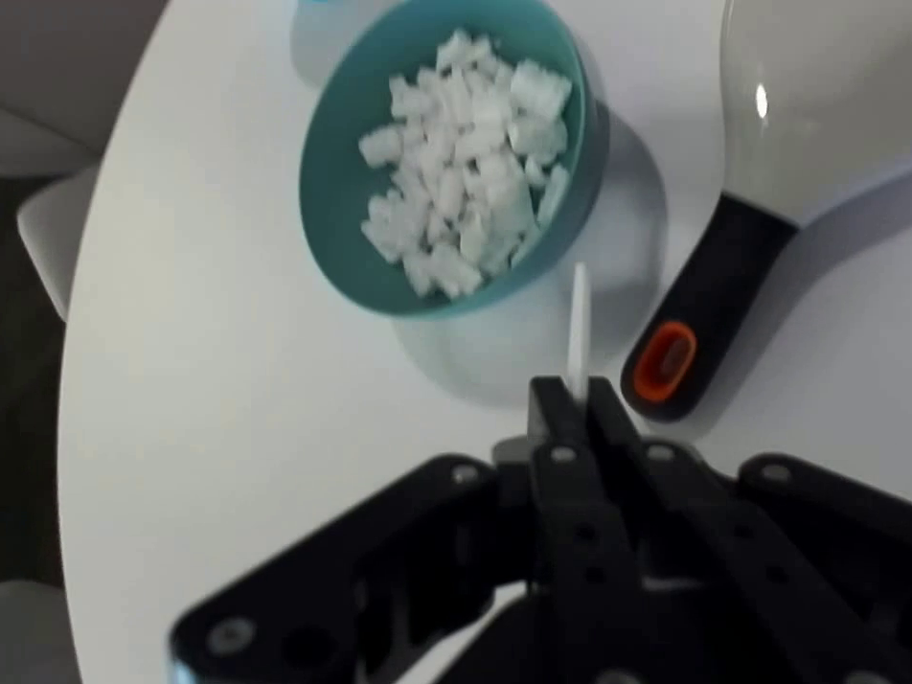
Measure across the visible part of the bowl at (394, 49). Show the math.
Physical size ≈ 16.9 cm
Opposite edges: (302, 159), (604, 159)
Apparent size = 604 − 302 = 302 px
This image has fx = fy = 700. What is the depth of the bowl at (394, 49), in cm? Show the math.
Depth = focal length × physical size ÷ apparent size = 700 × 16.9 ÷ 302 = 39.2 cm
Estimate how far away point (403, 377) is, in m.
0.417
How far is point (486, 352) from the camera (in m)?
0.389
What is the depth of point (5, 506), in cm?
202.3
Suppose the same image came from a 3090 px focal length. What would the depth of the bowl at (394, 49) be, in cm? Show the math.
Depth = focal length × physical size ÷ apparent size = 3090 × 16.9 ÷ 302 = 172.9 cm
